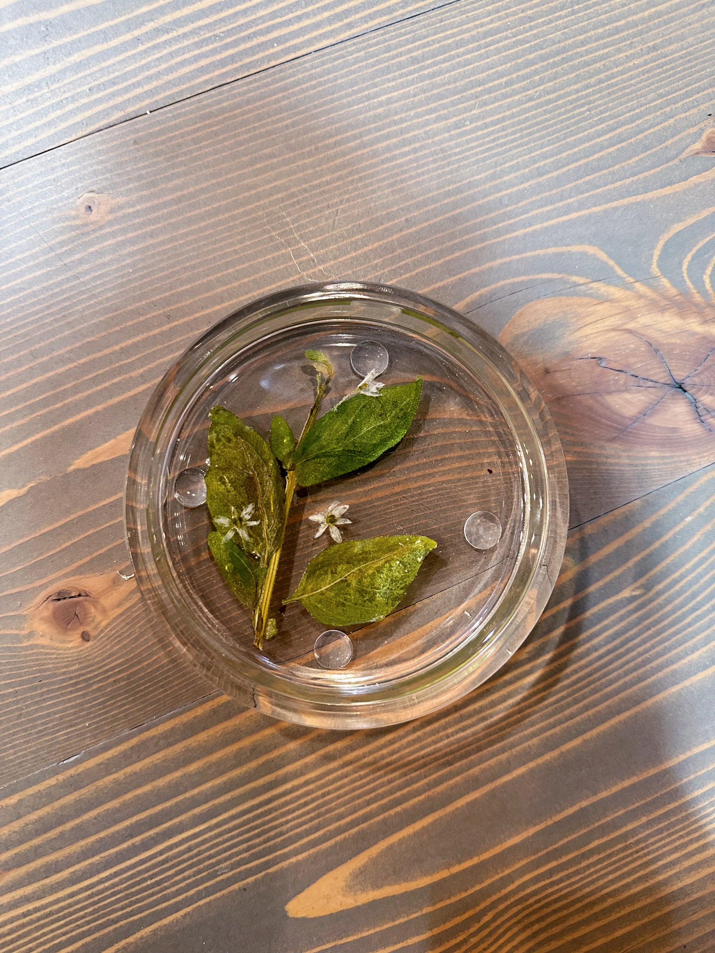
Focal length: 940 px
1. Is the green leaf at x=245, y=481 the larger one, or is the pressed plant stem at x=288, y=501?
the pressed plant stem
2. In the actual world, the green leaf at x=245, y=481 is how far from the round clear resin dish at x=389, y=496, in centimetres? A rough figure will do.
3cm
3. What distance is the green leaf at x=245, y=481 from the camera at, in centimetres? A rough figure will do.
20cm
4. How broad is the round clear resin dish at x=389, y=496, in centimetres? A rough figure will do.
10cm
5. What's the range from the camera to the pressed plant stem at x=288, y=501, in centimetres? A rough figure will do.
21cm
